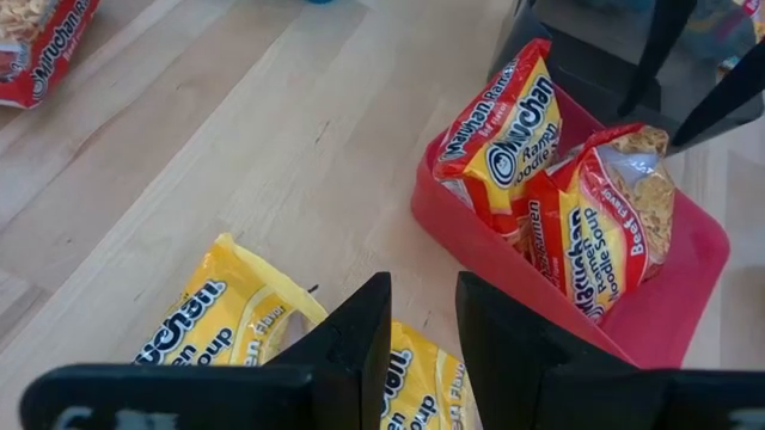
The arm's lateral step to align the jaws with the red Maruchan packet located at (500, 139) is 5.4 cm to the right.
Looking through the wrist camera, the vertical separation between the gripper's forward line and the red tray located at (647, 329) is 9.3 cm down.
The image puts the red Maruchan packet located at (500, 139) at a depth of 21.9 cm.
The fingertips would draw level with the red tray located at (647, 329) after a forward move of 10.9 cm.
The left/right displacement of the red tray located at (647, 329) relative to the tool tip is 15.5 cm to the right.
